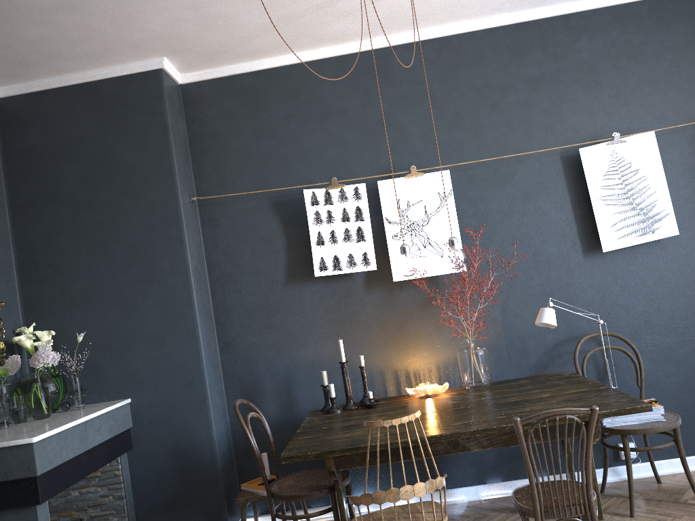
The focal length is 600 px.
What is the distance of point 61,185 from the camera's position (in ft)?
12.2

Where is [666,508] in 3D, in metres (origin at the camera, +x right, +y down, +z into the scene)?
(1.69, 1.27, 3.19)

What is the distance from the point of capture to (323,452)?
2.61 metres

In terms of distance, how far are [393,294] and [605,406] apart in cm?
155

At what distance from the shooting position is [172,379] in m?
3.64

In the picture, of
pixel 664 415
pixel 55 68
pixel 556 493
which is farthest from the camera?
pixel 55 68

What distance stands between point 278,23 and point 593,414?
2671 mm

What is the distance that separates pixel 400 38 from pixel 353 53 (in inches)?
12.5

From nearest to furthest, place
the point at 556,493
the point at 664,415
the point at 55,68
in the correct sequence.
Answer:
the point at 556,493 < the point at 664,415 < the point at 55,68

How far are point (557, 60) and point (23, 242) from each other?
3554 mm

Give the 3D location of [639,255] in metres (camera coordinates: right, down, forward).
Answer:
(1.83, -0.09, 3.77)

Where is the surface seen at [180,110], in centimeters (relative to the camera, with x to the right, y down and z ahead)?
(-110, -105, 397)

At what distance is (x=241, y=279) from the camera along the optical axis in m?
3.94

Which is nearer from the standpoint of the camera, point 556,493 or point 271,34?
point 556,493

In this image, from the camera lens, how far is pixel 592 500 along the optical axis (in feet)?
7.84

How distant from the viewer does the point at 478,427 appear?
8.55 ft

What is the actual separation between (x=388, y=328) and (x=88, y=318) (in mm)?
1859

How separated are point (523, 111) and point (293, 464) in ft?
8.86

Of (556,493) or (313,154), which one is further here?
(313,154)

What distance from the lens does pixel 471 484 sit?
12.4 feet

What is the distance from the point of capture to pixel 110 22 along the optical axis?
3185 millimetres

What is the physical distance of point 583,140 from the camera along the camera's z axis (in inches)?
150

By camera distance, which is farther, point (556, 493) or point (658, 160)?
point (658, 160)
